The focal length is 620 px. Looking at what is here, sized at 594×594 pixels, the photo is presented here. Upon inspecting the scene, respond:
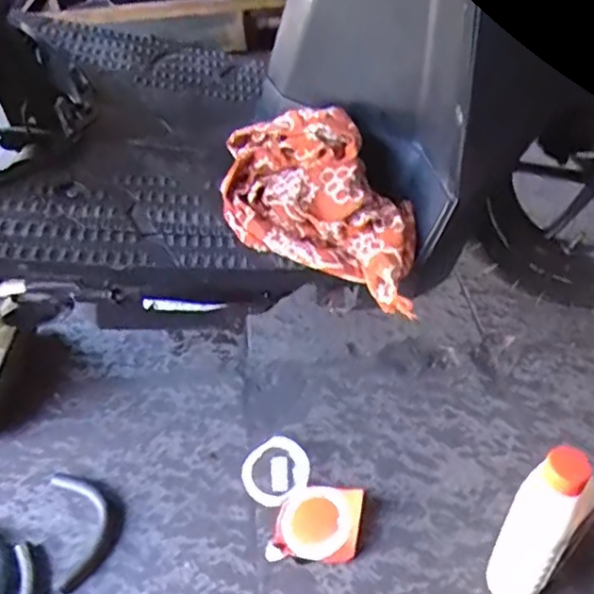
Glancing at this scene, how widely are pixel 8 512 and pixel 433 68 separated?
1.967ft

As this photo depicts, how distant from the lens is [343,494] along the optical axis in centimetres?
62.4

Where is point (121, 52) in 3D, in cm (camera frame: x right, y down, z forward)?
(-19.2, -26.6, 67.6)

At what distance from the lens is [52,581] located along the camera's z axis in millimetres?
591

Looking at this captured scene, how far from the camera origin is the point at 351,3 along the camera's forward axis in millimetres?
470

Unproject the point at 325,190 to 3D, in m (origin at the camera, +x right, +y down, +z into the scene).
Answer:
(0.022, -0.082, 0.480)

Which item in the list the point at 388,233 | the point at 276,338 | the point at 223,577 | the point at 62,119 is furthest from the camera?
the point at 276,338

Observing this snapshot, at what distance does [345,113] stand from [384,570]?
0.417m

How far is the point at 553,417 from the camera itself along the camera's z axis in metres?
0.685

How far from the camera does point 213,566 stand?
600 mm

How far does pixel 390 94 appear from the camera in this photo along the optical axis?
0.506m

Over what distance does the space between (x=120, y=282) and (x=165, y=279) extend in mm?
33

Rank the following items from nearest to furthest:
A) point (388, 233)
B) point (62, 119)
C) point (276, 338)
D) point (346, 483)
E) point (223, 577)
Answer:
point (388, 233) < point (62, 119) < point (223, 577) < point (346, 483) < point (276, 338)

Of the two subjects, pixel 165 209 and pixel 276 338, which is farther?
pixel 276 338

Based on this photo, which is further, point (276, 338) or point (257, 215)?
point (276, 338)

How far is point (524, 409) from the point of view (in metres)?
0.696

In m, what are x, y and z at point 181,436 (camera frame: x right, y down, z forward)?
(-0.132, 0.159, 0.711)

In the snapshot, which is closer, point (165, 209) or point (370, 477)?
point (165, 209)

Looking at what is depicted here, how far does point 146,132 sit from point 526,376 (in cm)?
50.4

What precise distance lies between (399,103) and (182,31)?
0.924m

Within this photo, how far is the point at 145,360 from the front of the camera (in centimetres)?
78.5

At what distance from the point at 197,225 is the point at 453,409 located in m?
0.382

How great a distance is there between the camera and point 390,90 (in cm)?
50.3
